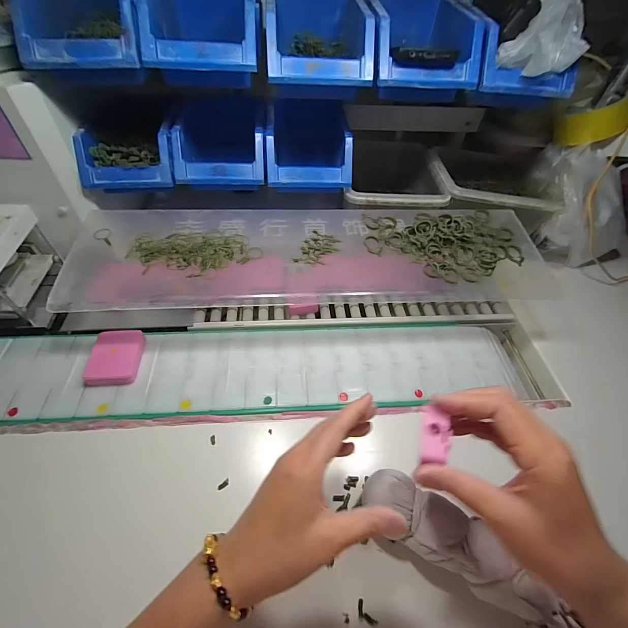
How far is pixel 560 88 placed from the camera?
0.412 metres

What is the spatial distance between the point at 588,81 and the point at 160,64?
0.641 meters

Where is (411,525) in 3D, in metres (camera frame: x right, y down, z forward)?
(0.088, 0.191, 0.299)

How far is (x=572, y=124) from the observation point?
0.502 metres

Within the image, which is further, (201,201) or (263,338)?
(201,201)

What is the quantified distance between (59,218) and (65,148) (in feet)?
0.363

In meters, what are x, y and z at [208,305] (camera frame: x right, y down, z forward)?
(-0.124, -0.010, 0.389)

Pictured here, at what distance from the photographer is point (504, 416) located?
215 mm

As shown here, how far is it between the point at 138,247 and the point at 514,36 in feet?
1.716

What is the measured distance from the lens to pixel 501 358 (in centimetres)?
47.3

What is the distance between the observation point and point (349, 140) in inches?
18.55

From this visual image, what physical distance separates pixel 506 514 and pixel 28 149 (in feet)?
2.013

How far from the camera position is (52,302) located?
37.1cm

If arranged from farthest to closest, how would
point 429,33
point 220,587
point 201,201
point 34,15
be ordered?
point 201,201, point 429,33, point 34,15, point 220,587

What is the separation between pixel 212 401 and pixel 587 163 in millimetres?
632

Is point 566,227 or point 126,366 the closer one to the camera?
point 126,366

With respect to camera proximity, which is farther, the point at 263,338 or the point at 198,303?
the point at 263,338

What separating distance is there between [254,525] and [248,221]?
1.213ft

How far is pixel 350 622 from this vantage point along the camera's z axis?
0.934ft

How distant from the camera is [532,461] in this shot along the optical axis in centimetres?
19.9

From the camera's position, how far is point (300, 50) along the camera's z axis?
1.527ft

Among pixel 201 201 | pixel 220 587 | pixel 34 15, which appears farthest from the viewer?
pixel 201 201

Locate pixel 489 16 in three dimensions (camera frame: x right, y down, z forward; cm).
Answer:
(21.1, -35.9, 40.0)
